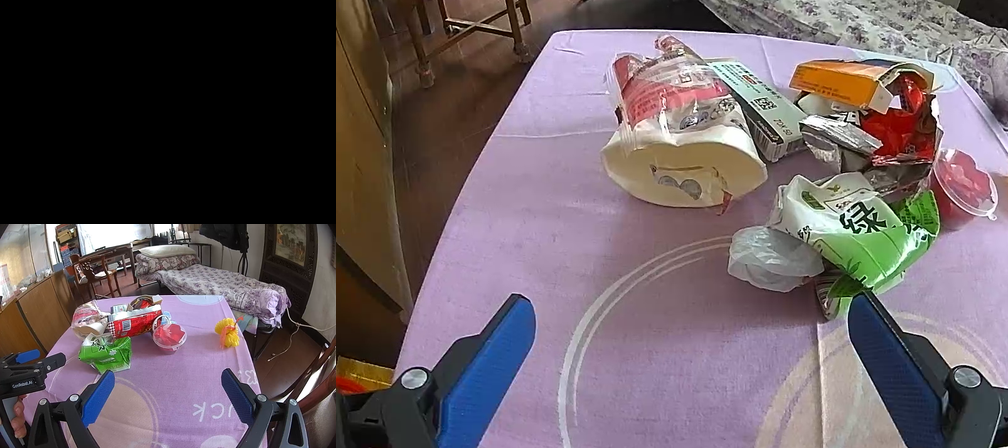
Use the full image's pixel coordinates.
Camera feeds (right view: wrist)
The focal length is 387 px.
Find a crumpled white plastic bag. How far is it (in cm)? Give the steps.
Location: (770, 256)
Opposite edges: (729, 246), (815, 276)
Apparent size = √((815 - 729)² + (276 - 246)²) = 91 px
Physical size ≈ 4.1 cm
Depth = focal length · physical size / apparent size = 387 · 4.1 / 91 = 17.4 cm
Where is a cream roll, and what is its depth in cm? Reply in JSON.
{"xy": [680, 144], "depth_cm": 19.3}
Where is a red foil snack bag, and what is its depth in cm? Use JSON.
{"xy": [899, 132], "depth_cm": 21.1}
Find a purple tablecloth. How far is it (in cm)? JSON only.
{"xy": [542, 263], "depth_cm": 19.7}
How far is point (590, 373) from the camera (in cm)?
15.9
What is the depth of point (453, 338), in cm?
16.1
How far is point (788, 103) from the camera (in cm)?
27.1
